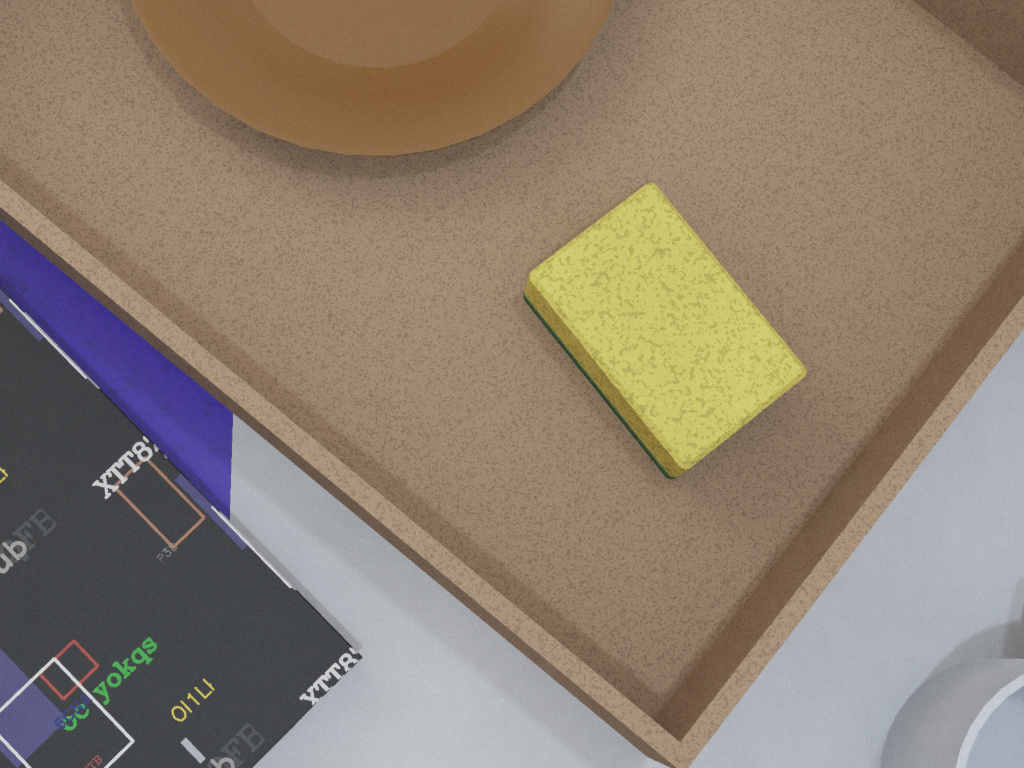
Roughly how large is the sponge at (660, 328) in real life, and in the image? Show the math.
Real span ~ 8.8 cm
Endpoints: (583, 232), (739, 427)
Apparent span = sqrt((739 - 583)**2 + (427 - 232)**2) = 250 px
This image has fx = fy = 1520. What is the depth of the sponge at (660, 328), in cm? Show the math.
Distance = focal length * real span / apparent span = 1520 * 8.8 / 250 = 53.5 cm
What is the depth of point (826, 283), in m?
0.576
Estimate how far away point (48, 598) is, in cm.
52.0
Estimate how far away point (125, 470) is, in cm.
52.9
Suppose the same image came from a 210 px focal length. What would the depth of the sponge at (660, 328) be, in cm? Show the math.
Distance = focal length * real span / apparent span = 210 * 8.8 / 250 = 7.4 cm
